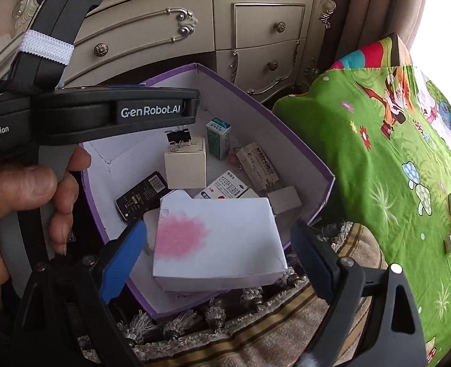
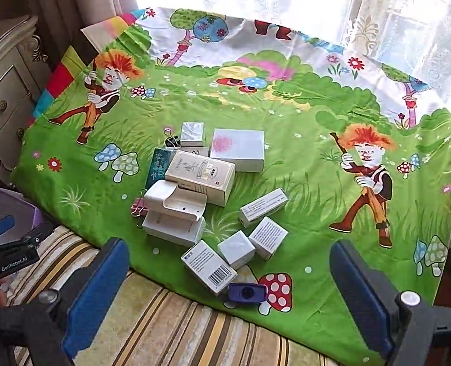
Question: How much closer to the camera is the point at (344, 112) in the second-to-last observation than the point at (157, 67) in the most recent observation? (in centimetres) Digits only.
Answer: 42.5

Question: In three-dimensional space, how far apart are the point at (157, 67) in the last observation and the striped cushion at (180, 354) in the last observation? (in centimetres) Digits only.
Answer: 62.3

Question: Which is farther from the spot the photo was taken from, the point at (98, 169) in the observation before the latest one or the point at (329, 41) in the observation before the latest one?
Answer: point at (329, 41) in the observation before the latest one

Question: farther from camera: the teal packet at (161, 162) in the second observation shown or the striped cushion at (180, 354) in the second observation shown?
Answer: teal packet

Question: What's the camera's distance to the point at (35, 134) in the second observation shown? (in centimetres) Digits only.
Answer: 48.8

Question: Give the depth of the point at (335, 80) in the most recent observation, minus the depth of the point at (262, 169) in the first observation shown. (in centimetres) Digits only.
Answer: 29.5

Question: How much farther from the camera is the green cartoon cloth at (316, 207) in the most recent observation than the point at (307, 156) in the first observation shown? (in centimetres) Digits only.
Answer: 22.0

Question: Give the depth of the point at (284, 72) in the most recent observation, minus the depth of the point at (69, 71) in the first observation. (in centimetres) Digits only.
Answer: 37.6

